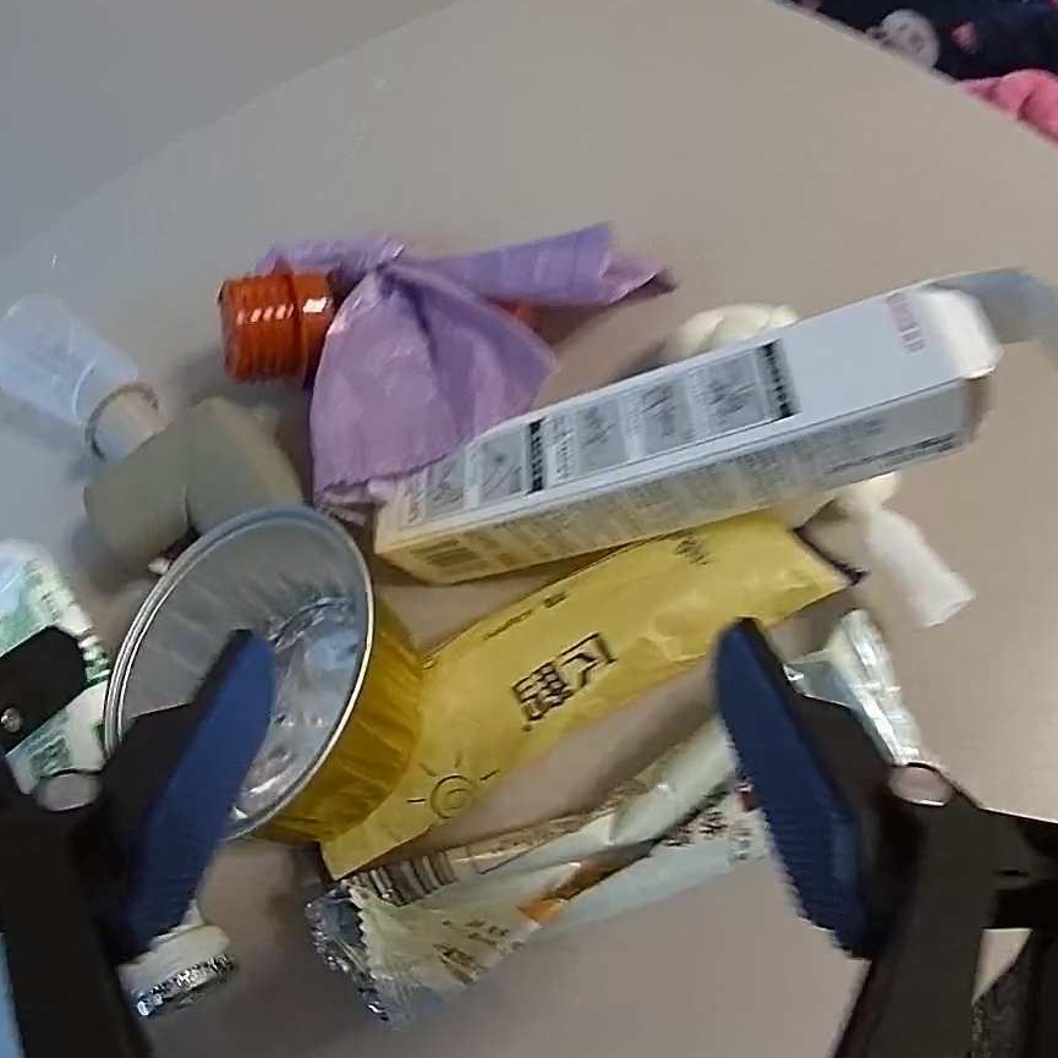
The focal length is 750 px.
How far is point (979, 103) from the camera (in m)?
0.282
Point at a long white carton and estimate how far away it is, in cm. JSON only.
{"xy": [854, 393], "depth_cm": 13.7}
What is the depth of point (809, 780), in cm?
7.7
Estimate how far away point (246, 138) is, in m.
0.367
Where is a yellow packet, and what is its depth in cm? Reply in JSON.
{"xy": [582, 647], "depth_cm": 16.3}
